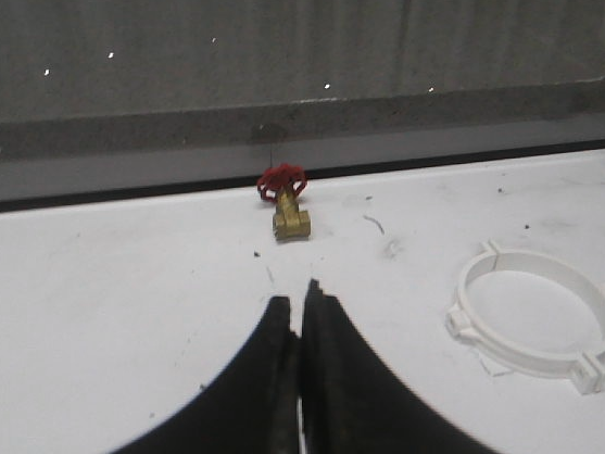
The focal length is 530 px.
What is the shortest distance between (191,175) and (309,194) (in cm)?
12.8

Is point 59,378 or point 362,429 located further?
point 59,378

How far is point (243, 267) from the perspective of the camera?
1.588 feet

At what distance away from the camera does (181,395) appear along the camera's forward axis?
37.8 cm

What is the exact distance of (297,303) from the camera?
451 mm

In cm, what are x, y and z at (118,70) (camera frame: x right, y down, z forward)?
(-18.4, -15.8, 53.5)

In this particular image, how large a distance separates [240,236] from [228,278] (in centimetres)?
5.9

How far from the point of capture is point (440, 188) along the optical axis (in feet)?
1.929

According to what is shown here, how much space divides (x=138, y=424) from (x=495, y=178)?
1.475ft

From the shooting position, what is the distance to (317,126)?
558mm

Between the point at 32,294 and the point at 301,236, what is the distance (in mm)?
239

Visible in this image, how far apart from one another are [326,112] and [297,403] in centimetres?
48.2

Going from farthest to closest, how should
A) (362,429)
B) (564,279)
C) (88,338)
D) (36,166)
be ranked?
1. (36,166)
2. (564,279)
3. (88,338)
4. (362,429)

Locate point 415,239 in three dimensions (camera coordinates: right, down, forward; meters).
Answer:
(0.110, 0.012, 0.518)

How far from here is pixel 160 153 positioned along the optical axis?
545mm

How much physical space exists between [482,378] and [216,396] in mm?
355

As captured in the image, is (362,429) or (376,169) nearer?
(362,429)

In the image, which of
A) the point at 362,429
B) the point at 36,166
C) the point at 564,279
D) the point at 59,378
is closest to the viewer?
the point at 362,429

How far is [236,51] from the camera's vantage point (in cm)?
54.5

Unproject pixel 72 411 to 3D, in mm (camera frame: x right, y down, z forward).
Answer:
(-156, 124, 367)

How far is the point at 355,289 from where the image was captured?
0.463 metres

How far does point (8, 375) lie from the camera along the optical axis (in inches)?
15.32

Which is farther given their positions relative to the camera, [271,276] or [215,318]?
[271,276]
